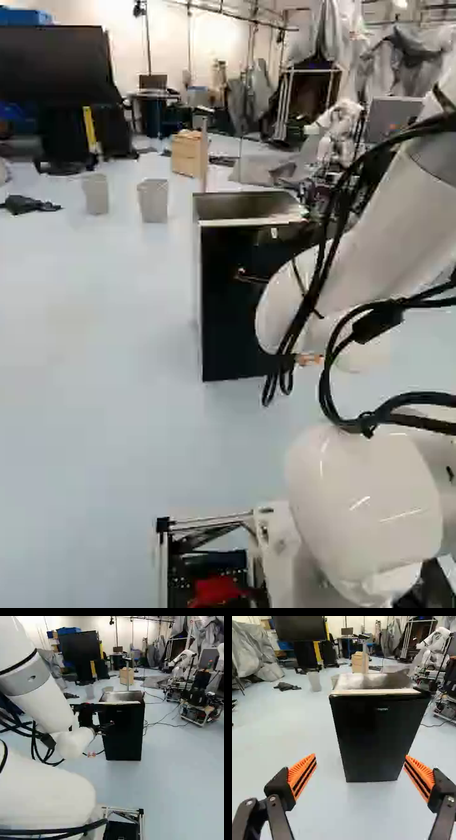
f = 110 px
Input: Estimate the camera's range to the point at (260, 764).
A) 6.7 ft B) 4.1 ft C) 2.5 ft
Output: B) 4.1 ft
Input: Compared with the point at (381, 629), is the black mini fridge seen at (378, 733) farther from the camera?
A) Yes B) No
Output: B) No
Input: What's the additional depth of the point at (270, 750) compared with the point at (292, 813)?
A) 1.1 ft B) 1.8 ft
Output: B) 1.8 ft
